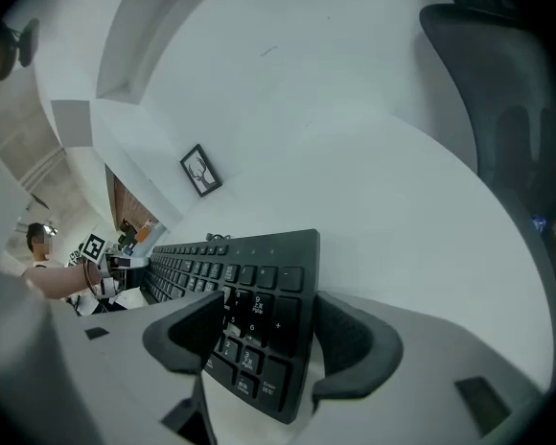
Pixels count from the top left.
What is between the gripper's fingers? A black keyboard
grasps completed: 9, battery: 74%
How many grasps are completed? 9 grasps
Which of these is closer to the viewer: the keyboard at (242, 266) or the spot at pixel (311, 166)? keyboard at (242, 266)
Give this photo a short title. Gripper at a black keyboard
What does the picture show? A wide-angle view of a gripper's dark fingers around the end of a black keyboard on a white table, with a framed deer picture behind it and a person at the left.
